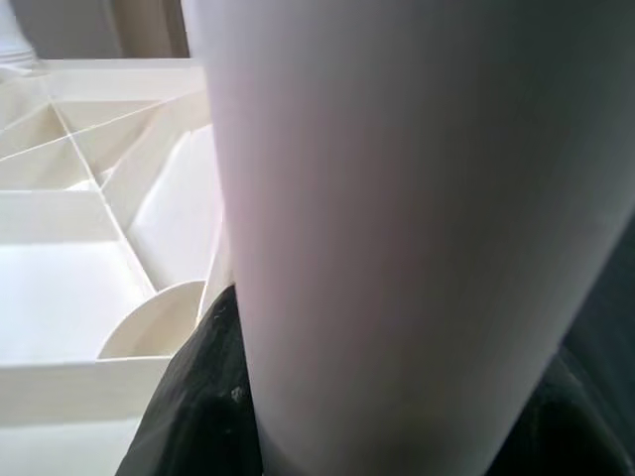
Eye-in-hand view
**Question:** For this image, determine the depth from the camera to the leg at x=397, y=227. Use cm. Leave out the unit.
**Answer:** 4.6

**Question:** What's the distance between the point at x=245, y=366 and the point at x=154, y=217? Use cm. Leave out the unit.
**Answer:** 16.5

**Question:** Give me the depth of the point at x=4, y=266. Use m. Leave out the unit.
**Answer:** 0.193

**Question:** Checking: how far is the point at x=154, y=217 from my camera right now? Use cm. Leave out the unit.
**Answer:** 20.8

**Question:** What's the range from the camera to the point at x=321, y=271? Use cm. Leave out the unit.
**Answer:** 5.1

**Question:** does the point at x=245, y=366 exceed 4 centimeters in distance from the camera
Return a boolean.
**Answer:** True

